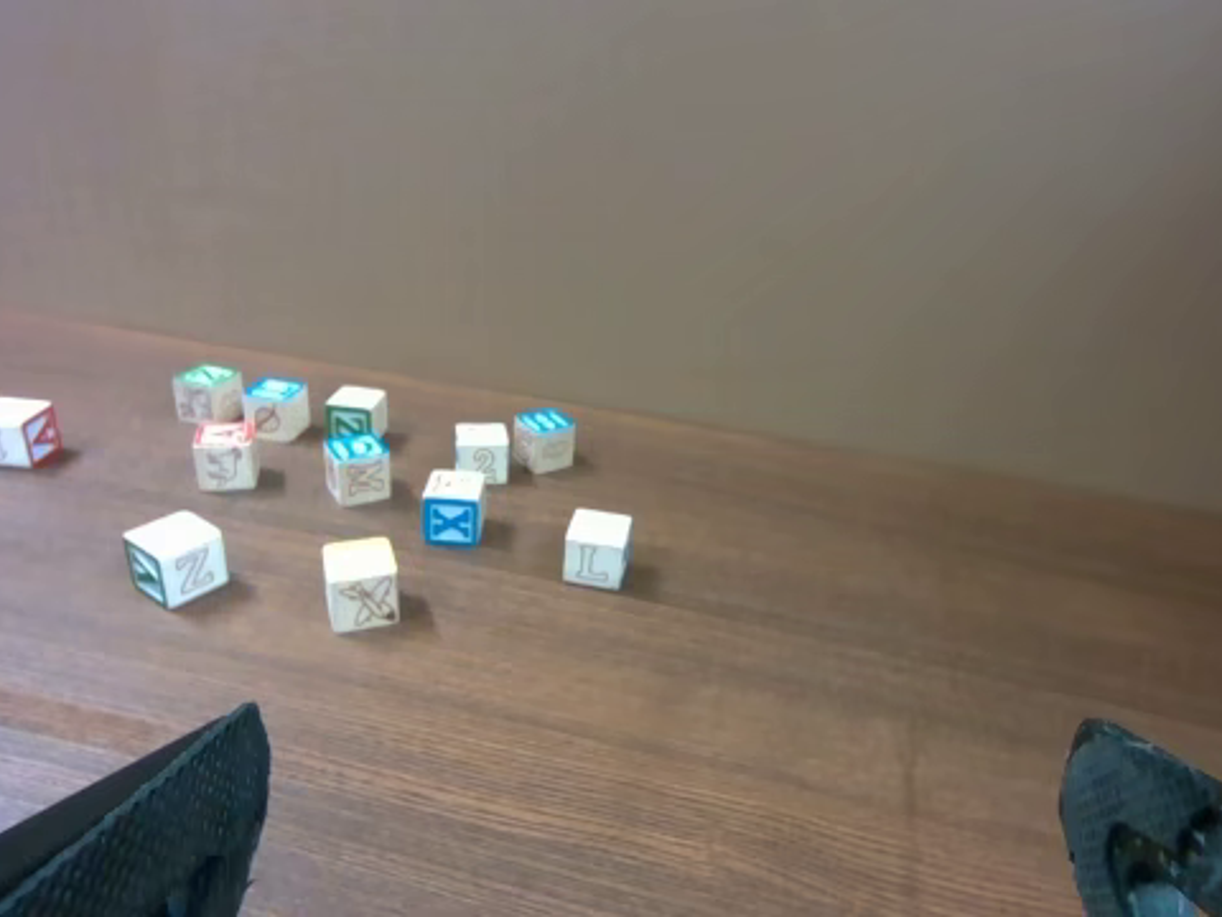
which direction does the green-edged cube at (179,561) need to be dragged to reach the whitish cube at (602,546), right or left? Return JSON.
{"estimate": "right"}
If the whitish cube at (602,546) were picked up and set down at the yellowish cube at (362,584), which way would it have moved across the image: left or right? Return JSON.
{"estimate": "left"}
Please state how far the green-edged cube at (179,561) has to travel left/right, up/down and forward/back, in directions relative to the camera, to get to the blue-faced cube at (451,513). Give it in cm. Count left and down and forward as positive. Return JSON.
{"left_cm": -10.4, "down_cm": -1.7, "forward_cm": 7.4}
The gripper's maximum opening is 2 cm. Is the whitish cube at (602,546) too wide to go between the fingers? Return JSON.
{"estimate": true}
